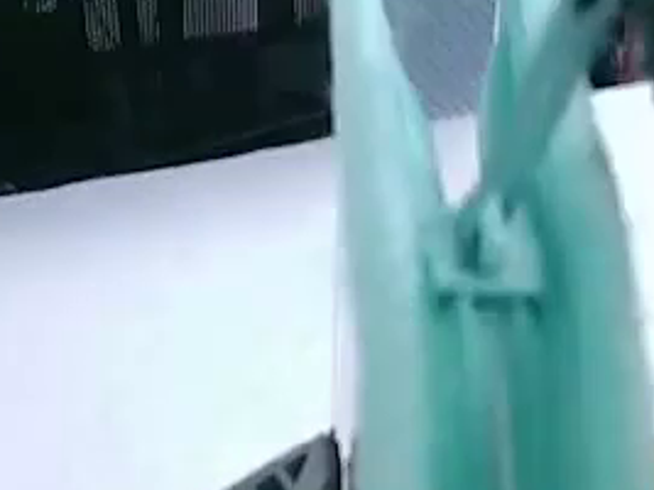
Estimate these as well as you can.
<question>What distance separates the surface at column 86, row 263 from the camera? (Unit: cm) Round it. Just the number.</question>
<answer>45</answer>
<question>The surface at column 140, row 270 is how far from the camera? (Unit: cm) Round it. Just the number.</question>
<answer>45</answer>
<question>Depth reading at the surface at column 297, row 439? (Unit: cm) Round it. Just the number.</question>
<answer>36</answer>
